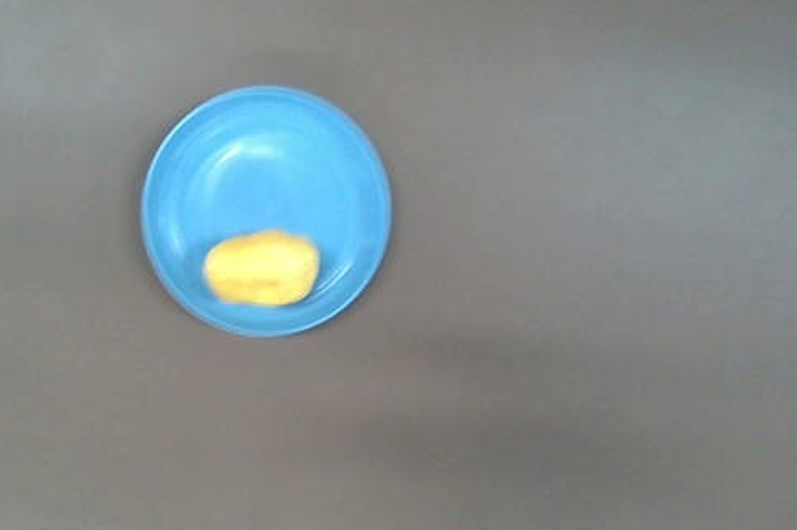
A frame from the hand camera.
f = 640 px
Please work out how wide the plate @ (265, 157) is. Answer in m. It measures about 0.20 meters.
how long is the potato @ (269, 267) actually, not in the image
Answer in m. 0.09 meters or so.
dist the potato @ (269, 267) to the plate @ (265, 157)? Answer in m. 0.10 meters or so.
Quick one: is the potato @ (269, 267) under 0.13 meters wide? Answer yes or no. yes
